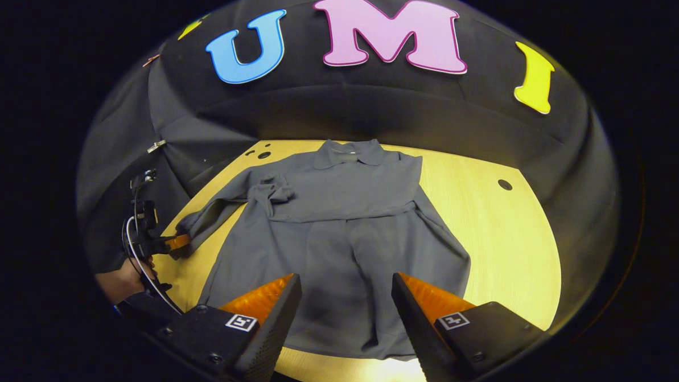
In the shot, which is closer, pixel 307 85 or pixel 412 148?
pixel 307 85

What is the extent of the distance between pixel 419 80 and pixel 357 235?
18.77 inches

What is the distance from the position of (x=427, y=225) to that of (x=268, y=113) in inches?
26.10

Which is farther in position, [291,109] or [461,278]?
[291,109]

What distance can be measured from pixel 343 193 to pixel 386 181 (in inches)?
4.64

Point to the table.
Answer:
(501, 235)

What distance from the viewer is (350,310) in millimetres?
226

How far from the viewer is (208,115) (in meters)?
0.600

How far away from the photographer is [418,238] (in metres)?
0.308

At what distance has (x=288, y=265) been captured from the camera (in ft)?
0.992

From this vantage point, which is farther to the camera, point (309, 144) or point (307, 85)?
point (309, 144)

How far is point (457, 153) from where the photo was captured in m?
0.548

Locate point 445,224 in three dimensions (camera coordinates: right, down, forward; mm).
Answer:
(223, 76, 327)

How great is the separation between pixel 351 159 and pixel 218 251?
1.583 ft

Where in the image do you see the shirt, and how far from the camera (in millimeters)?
(341, 230), 345 millimeters

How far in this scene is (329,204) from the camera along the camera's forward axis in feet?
1.342

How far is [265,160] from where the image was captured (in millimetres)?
628

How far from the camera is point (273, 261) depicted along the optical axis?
0.310 metres

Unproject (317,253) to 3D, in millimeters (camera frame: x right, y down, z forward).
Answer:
(-42, 131, 316)
